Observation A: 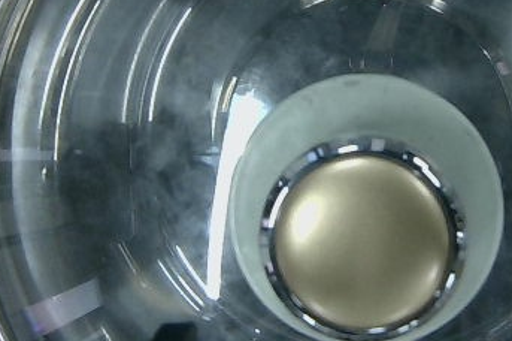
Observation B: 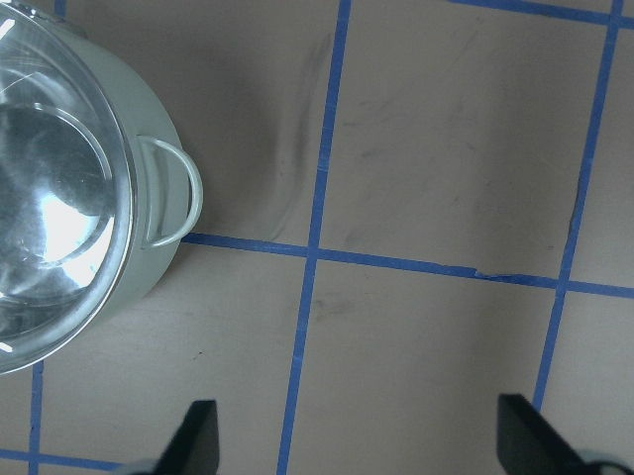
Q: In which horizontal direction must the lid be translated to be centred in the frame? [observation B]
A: Right.
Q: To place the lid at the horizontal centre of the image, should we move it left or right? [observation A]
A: Left.
